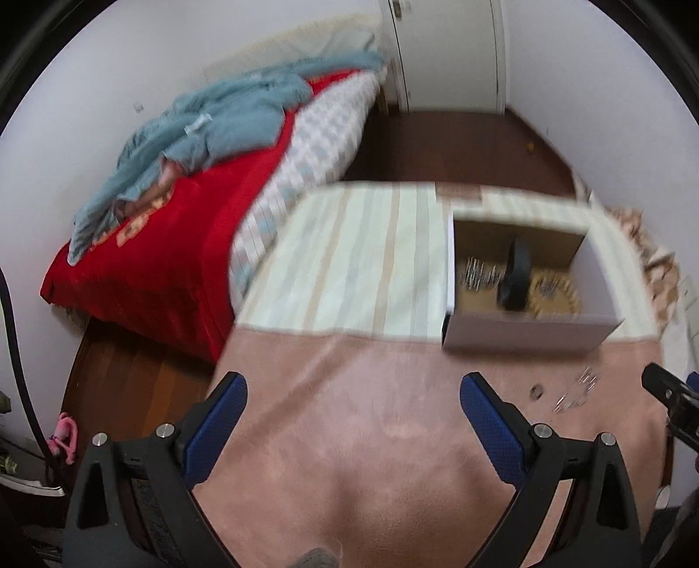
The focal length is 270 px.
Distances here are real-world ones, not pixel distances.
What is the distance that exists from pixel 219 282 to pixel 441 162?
1.34 meters

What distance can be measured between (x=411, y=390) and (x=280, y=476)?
0.15 metres

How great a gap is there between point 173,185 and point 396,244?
63.1 centimetres

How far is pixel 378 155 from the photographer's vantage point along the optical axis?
1.41m

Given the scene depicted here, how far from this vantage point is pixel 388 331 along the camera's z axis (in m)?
0.28

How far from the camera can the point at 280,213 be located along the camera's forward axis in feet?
1.37

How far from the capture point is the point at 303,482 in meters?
0.20

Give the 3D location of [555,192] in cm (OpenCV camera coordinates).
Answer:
(104.0, -53.1, 100.2)

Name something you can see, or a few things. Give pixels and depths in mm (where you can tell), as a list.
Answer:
- table (350, 262): 342 mm
- small ring (536, 392)
- bed (175, 219): 413 mm
- silver chain (577, 389)
- white cardboard box (524, 334): 202 mm

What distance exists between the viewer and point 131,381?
0.84 metres

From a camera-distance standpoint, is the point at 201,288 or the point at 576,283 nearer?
the point at 576,283

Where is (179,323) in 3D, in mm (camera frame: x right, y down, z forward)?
(-353, 54, 466)

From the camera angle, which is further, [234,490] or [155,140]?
[155,140]

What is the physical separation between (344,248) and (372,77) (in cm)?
133.5

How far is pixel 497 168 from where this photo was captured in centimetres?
116.7

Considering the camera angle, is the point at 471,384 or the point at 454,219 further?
the point at 454,219

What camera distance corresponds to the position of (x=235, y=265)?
35.9cm

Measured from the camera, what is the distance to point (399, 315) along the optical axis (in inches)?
11.29
